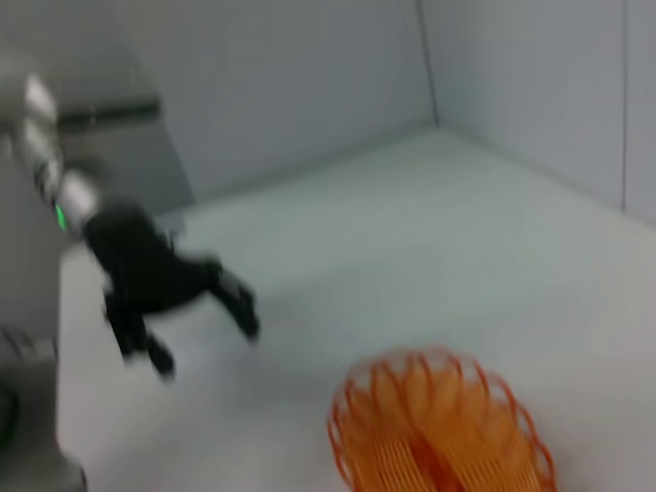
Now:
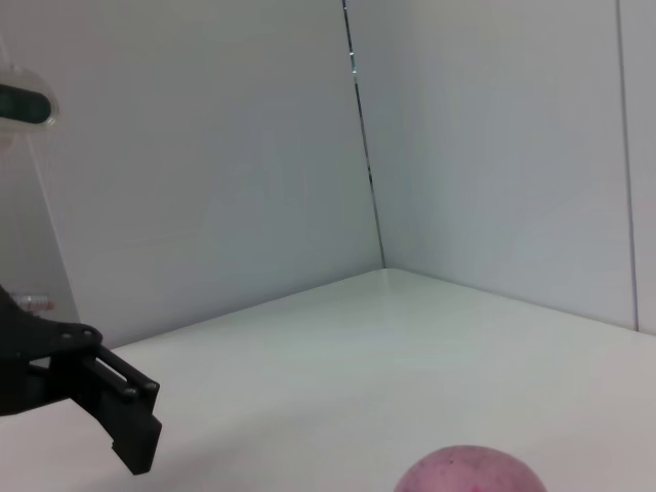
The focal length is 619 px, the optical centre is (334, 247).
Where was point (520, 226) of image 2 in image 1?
[543, 115]
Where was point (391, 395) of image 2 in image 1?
[419, 264]
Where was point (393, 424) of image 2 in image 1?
[417, 290]
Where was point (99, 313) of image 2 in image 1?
[199, 170]
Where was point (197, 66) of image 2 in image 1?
out of view
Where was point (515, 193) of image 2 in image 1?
[541, 87]
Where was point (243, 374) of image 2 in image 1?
[313, 235]
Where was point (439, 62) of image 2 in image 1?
out of view
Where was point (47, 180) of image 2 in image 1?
[146, 65]
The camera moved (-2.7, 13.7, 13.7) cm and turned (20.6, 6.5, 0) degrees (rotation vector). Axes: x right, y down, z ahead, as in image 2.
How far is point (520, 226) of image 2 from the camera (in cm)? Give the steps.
In image 1: (543, 115)
Lens distortion: small
Corrected for the turn = (543, 115) rotated by (-20.6, -6.5, 0) degrees = (465, 341)
Parallax in y = 341 − 226 = 115 px
Pixels from centre = 341 − 247 = 94 px
Depth = (focal length × move down − pixels from centre × move ahead) ÷ parallax = (619 × 13.7 − 94 × 13.7) ÷ 115 = (8480.3 − 1287.8) ÷ 115 = 7192.5 ÷ 115 = 62.5 cm
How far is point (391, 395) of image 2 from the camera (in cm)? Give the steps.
In image 1: (419, 264)
Lens distortion: small
Corrected for the turn = (419, 264) rotated by (-20.6, -6.5, 0) degrees = (351, 498)
Parallax in y = 498 − 395 = 103 px
Pixels from centre = 498 − 247 = 251 px
Depth = (focal length × move down − pixels from centre × move ahead) ÷ parallax = (619 × 13.7 − 251 × 13.7) ÷ 103 = (8480.3 − 3438.7) ÷ 103 = 5041.6 ÷ 103 = 48.9 cm
